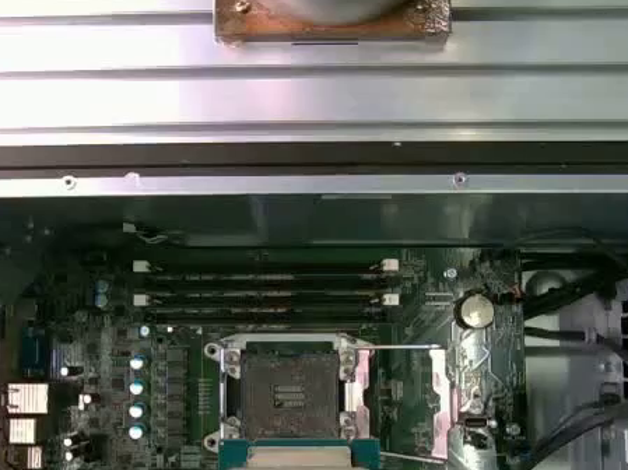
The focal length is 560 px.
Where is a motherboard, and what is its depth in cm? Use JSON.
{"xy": [390, 346], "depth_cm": 33.7}
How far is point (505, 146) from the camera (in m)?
0.192
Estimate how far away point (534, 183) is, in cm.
19.2
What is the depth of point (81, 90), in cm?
37.5
